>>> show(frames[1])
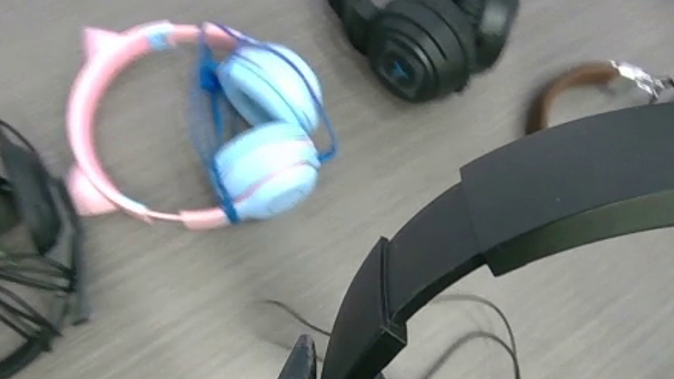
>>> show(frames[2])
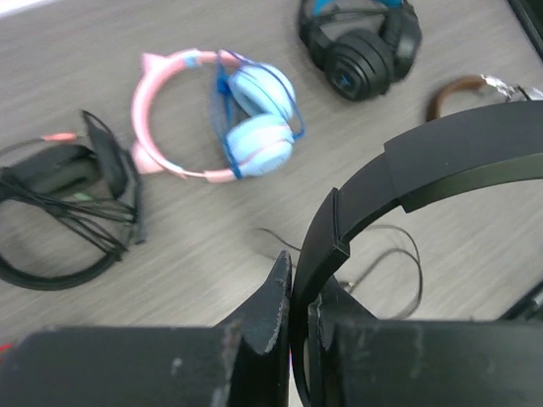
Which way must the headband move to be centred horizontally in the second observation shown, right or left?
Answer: Left.
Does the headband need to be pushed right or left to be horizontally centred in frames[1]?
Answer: Left.
